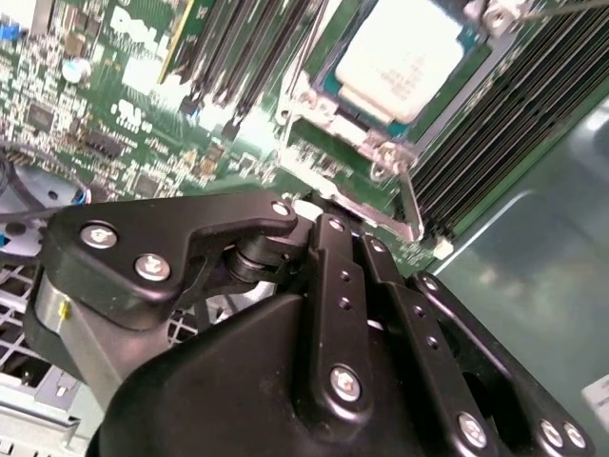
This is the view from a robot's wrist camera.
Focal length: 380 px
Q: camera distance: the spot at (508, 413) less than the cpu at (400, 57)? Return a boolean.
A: True
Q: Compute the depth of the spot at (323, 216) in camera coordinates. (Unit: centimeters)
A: 12.8cm.
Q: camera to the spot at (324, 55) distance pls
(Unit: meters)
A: 0.165m.
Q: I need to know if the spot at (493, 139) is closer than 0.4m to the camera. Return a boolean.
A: True
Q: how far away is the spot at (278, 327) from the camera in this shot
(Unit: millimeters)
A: 81mm.
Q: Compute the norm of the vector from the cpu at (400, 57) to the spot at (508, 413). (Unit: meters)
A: 0.136m.
